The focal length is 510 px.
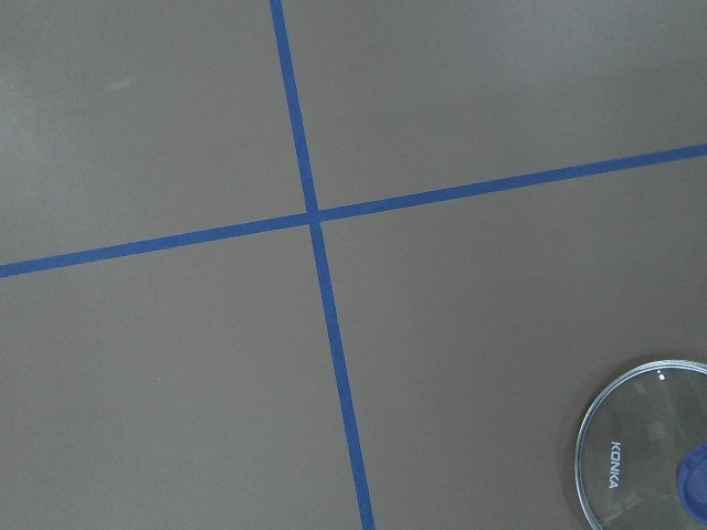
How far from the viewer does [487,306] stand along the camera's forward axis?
1.433ft

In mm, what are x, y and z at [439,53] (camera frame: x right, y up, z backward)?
(76, 189, -454)

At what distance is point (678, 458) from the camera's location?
0.424 m

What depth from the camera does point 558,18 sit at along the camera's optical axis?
0.459 metres

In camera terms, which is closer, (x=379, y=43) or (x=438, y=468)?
(x=438, y=468)

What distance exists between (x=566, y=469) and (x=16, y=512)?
45.3cm

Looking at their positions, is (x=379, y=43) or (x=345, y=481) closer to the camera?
(x=345, y=481)

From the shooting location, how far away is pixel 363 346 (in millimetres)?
432

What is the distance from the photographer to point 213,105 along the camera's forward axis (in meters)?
0.445

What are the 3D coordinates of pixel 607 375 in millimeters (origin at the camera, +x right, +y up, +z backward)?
(215, -92, -435)

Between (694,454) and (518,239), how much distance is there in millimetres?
214

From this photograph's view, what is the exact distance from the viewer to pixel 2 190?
0.435m

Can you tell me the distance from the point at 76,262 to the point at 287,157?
0.651 ft

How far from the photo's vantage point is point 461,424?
428 mm

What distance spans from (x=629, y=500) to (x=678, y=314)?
0.534 feet

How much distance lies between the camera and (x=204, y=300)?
431 mm

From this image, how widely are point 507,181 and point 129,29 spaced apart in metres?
0.357

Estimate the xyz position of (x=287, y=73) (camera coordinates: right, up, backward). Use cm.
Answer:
(-5.8, 17.0, -44.9)

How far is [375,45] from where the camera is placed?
45.3cm

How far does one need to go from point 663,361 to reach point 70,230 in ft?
1.681
